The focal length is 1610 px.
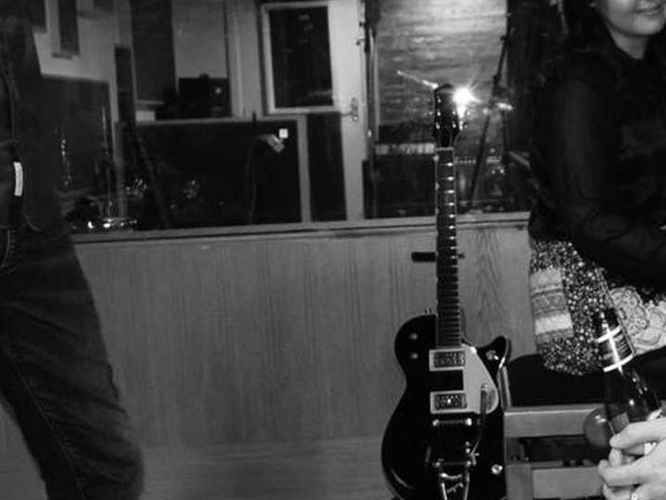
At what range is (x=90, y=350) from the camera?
7.95ft

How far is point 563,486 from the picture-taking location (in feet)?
9.04

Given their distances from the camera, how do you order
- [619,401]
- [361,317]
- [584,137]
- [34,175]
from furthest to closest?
[361,317] → [584,137] → [34,175] → [619,401]

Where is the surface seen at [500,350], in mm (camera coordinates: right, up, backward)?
(373, -225, -3607)

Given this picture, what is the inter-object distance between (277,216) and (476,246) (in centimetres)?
54

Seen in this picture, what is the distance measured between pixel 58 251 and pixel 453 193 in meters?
1.56

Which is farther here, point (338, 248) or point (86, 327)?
point (338, 248)

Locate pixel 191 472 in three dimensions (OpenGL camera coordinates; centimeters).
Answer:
(-35, -57, -419)

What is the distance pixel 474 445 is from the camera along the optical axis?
3631 mm

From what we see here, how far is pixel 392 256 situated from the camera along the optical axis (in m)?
4.12

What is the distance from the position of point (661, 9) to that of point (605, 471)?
1.71 metres

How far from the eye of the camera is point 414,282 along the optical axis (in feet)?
13.5

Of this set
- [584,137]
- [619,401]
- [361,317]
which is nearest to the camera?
[619,401]

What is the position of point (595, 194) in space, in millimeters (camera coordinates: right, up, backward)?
(473, 102, -2905)

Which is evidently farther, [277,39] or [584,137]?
[277,39]

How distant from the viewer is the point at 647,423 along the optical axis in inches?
58.8

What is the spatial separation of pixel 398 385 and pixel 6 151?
6.59ft

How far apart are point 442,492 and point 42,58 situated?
5.29 feet

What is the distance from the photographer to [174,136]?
4.35 meters

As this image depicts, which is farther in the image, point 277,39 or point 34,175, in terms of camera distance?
point 277,39

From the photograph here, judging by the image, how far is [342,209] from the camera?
427 cm

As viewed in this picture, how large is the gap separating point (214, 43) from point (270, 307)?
0.72m

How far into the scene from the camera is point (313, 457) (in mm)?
4145
